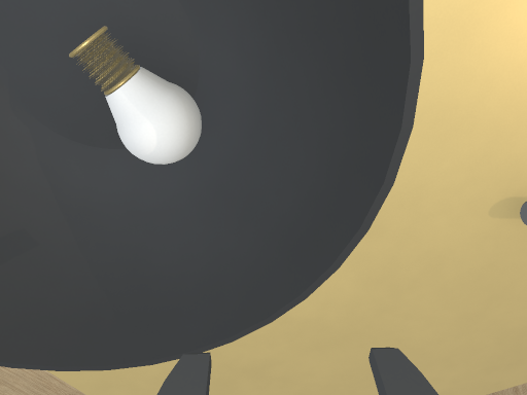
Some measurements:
The forward distance from the fingertips along the approach axis to the bulb is 62 mm.
The forward distance from the fingertips along the approach axis to the bowl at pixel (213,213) is 71 mm.
The forward distance from the fingertips along the approach axis to the spot at pixel (297,129) is 65 mm.
The forward distance from the fingertips along the approach axis to the spot at pixel (323,116) is 56 mm.
